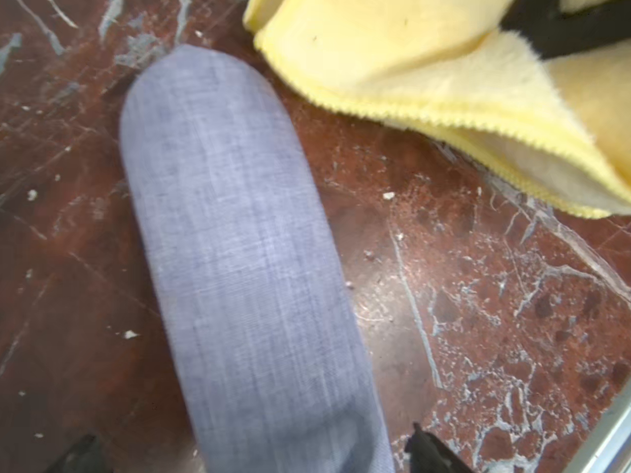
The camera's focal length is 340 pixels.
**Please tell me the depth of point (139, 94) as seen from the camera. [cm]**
9.5cm

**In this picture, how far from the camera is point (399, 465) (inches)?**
5.8in

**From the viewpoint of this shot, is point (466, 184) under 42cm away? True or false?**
true

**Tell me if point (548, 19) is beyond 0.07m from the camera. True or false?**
true

